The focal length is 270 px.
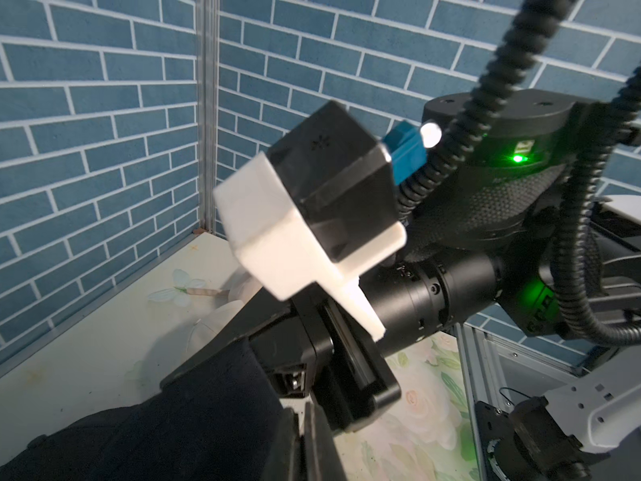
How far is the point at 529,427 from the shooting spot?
1.250 feet

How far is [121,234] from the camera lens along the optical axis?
52.1 cm

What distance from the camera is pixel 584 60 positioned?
45.6 cm

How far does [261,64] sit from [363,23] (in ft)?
0.71

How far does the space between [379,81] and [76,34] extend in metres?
0.48

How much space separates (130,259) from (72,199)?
18.6cm

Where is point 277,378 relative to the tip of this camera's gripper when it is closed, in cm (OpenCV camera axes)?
(-1.4, 0.6, 3.4)

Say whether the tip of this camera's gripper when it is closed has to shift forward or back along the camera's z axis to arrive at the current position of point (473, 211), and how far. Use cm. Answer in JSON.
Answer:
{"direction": "forward", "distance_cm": 3.4}

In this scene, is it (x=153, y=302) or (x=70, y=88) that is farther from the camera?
(x=153, y=302)

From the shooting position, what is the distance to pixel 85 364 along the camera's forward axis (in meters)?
0.38

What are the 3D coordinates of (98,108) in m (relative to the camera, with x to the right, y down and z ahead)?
(-0.352, -0.194, 0.412)

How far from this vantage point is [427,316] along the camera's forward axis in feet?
0.50

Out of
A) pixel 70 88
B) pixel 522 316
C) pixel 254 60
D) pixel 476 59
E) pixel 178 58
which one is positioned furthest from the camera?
pixel 254 60

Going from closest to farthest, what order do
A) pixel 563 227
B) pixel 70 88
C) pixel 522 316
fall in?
pixel 563 227 < pixel 522 316 < pixel 70 88

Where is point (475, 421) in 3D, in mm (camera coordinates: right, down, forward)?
(278, 307, 491)

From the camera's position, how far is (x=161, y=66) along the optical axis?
1.650 ft

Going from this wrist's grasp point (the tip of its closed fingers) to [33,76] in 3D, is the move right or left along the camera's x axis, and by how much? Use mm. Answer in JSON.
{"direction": "left", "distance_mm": 356}

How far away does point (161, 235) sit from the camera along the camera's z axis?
63.7 cm

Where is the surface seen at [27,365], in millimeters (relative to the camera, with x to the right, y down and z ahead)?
(-435, 173, 355)

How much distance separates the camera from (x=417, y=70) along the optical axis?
0.52 meters

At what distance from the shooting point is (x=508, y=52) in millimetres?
74

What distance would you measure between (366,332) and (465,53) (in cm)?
53.5

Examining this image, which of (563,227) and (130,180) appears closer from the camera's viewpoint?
(563,227)

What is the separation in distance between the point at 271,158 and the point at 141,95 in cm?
55.8

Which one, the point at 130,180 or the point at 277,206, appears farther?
the point at 130,180

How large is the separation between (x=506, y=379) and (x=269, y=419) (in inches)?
26.99

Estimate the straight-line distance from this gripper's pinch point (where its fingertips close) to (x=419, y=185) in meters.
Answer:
0.08
